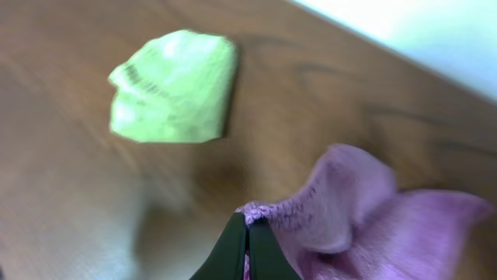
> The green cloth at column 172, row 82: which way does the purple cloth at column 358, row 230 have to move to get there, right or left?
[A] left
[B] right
A
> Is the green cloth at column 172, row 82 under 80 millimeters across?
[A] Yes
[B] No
B
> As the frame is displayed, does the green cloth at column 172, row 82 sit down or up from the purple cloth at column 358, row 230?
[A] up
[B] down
A
